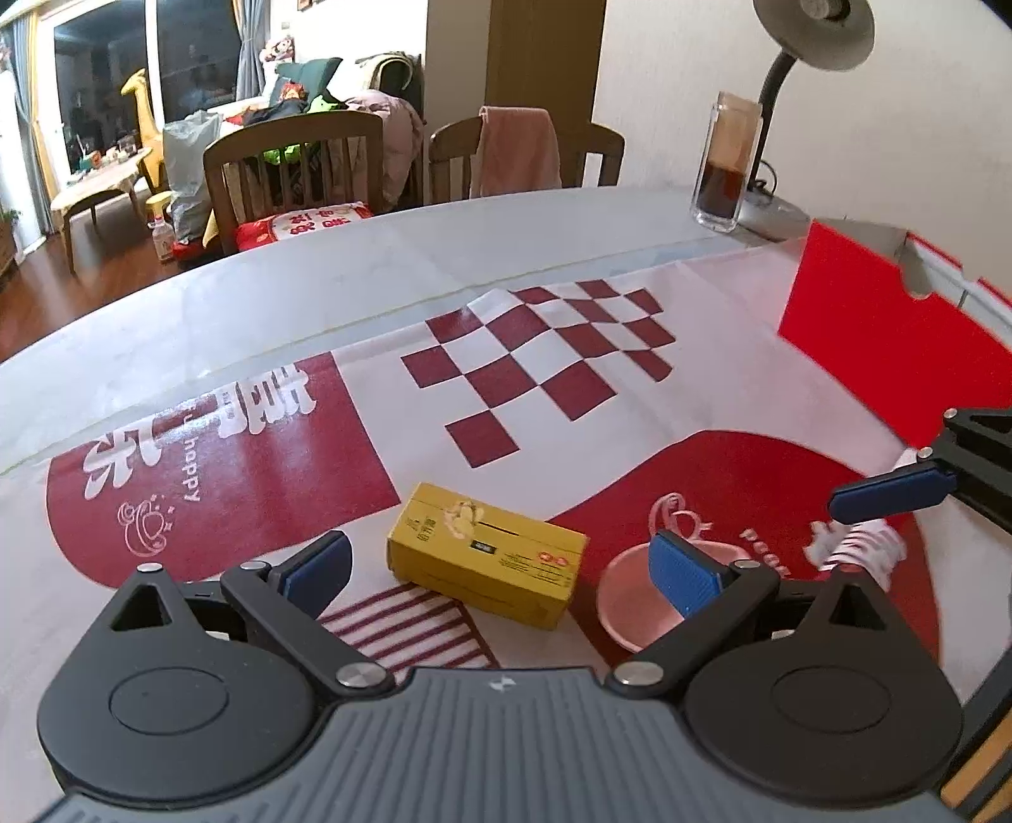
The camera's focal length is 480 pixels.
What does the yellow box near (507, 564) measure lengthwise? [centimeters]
7.0
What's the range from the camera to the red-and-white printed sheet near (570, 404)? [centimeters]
26.2
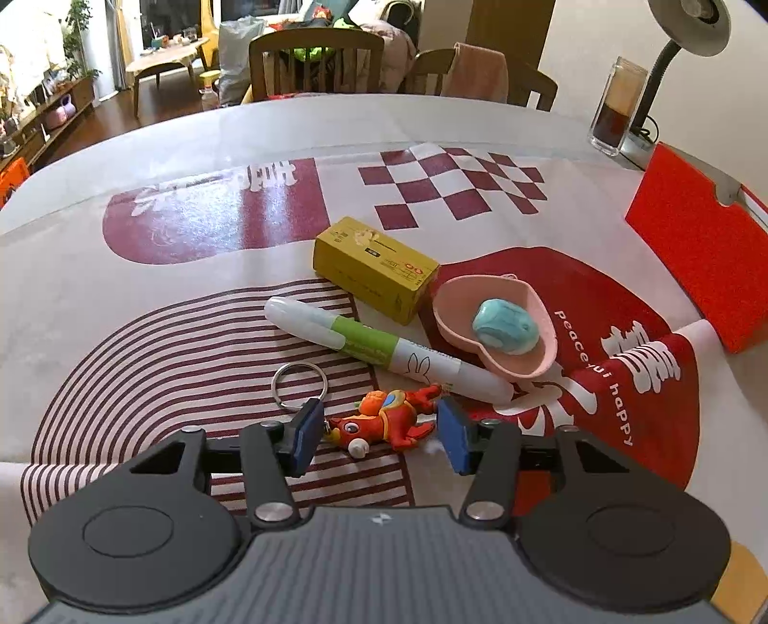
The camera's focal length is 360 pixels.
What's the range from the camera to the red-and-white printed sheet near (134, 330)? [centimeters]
19.1
